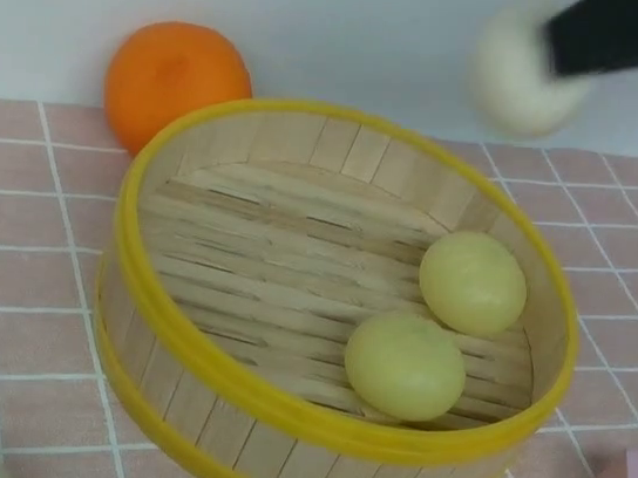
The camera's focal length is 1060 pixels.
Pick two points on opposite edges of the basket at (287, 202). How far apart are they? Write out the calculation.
True size: about 19.7 cm
Edges: (117, 234), (553, 408)
Apparent size = sqrt((553 - 117)^2 + (408 - 234)^2) = 469 px
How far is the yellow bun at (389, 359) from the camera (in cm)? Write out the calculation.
True size: about 5.2 cm
Edges: (348, 343), (462, 389)
Apparent size = sqrt((462 - 348)^2 + (389 - 343)^2) = 123 px
Distance = focal length * true size / apparent size = 1060 * 5.2 / 123 = 44.8 cm
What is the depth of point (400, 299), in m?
0.512
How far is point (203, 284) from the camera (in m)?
0.478
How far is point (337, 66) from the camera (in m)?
0.592
